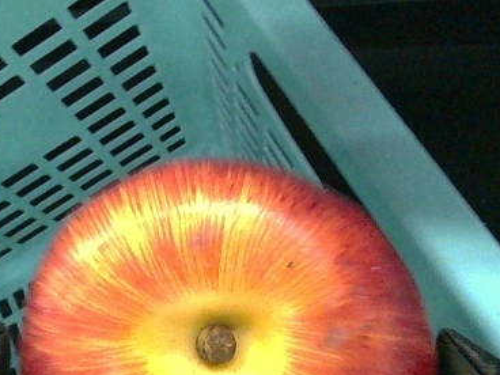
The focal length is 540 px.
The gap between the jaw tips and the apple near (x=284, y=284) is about 2.4 centimetres.
